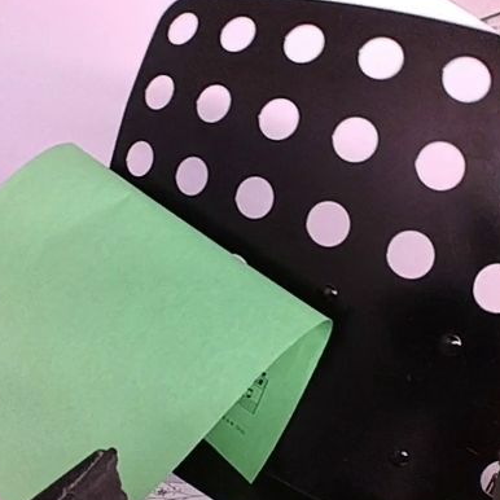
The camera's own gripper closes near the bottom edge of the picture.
| gripper tip distance to the green sheet near 82,323 (centimeters) | 14.3 |
